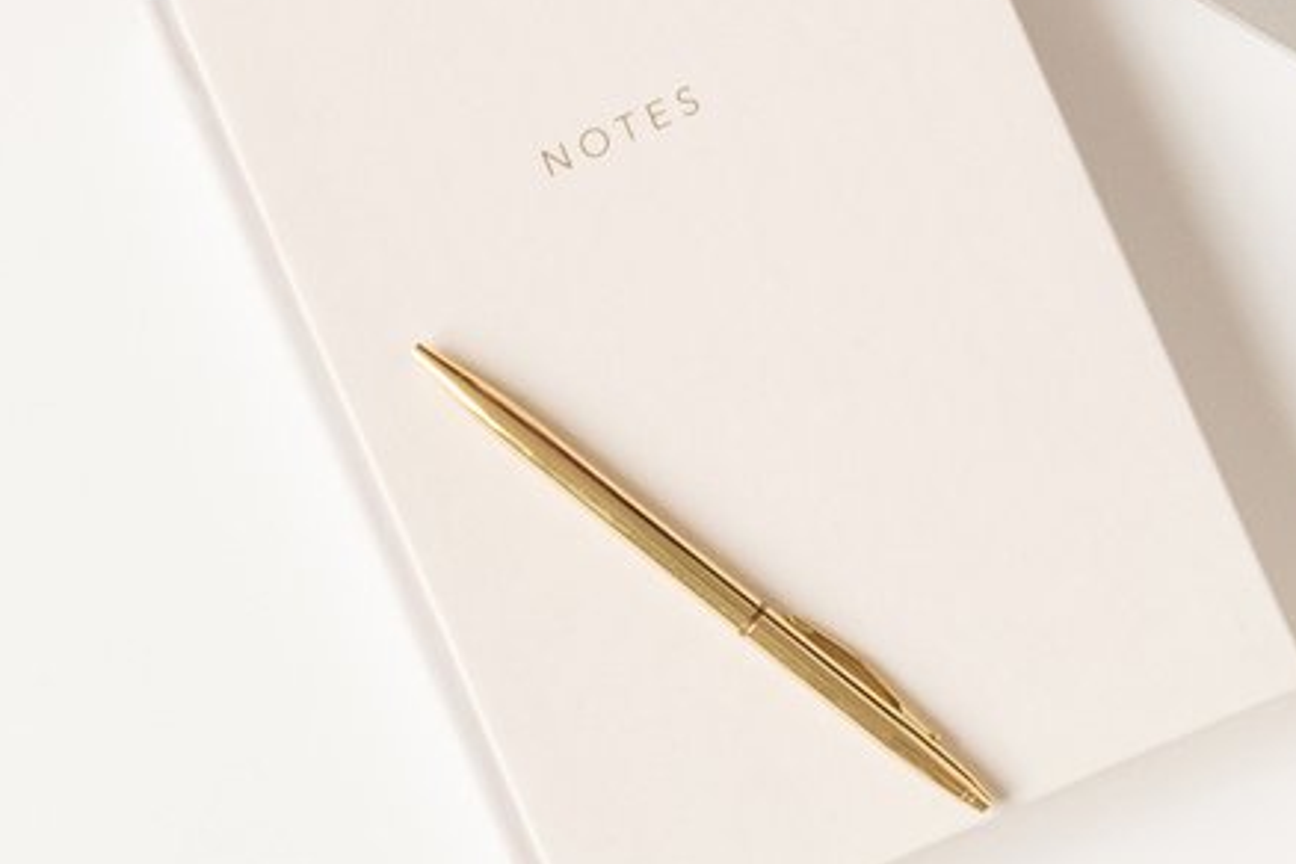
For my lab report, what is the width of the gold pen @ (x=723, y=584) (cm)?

0.8 cm

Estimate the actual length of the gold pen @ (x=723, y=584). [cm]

13.7 cm

